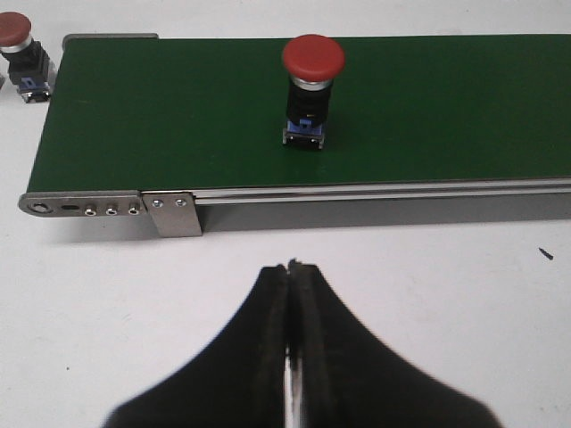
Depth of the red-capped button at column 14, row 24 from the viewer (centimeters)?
Approx. 37.1 centimeters
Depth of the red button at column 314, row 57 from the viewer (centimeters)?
Approx. 27.2 centimeters
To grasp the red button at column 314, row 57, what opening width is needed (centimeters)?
Approx. 3.8 centimeters
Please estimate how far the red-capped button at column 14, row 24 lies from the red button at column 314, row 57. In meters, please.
Approx. 0.270 meters
